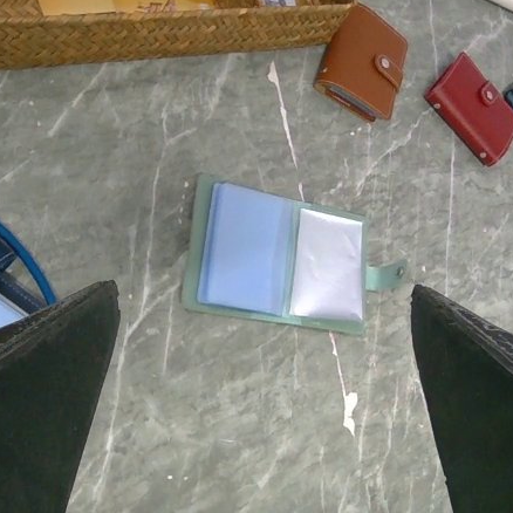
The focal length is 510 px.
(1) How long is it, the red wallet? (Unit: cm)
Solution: 10.6 cm.
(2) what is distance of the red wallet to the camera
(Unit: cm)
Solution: 52.9 cm.
